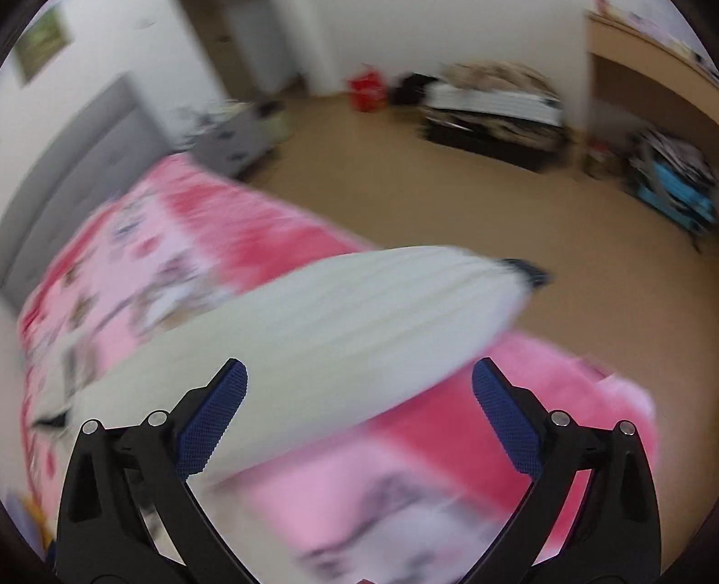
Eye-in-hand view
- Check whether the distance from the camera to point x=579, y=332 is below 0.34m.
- No.
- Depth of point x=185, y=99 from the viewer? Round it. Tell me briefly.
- Point x=185, y=99 appears at a camera distance of 124cm.
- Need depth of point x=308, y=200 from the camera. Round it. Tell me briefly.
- Point x=308, y=200 has a depth from the camera of 127cm.
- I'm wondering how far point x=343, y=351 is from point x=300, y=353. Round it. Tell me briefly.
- Straight-line distance, point x=300, y=353 to point x=343, y=351: 4cm.
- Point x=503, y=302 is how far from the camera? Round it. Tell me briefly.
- Point x=503, y=302 sits 21cm from the camera.
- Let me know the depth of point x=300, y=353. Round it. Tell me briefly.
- Along the camera's viewing axis, point x=300, y=353 is 21cm out.
